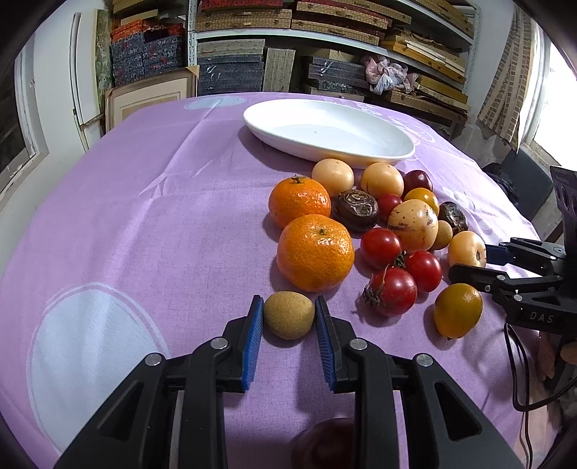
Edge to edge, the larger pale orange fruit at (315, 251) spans 2 in.
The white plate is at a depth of 12 in.
